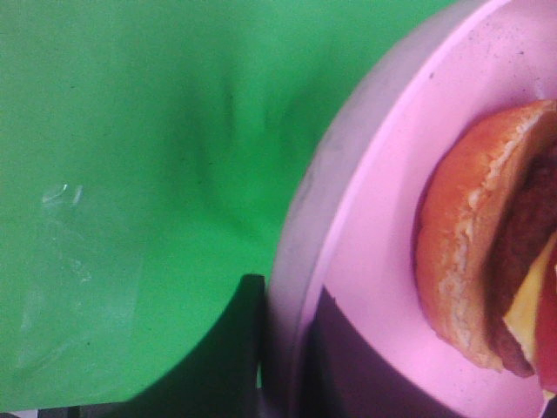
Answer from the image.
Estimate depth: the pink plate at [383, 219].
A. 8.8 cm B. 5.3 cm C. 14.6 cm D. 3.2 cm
C

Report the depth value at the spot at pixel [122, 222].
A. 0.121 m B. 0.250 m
B

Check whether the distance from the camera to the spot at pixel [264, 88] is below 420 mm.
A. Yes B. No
A

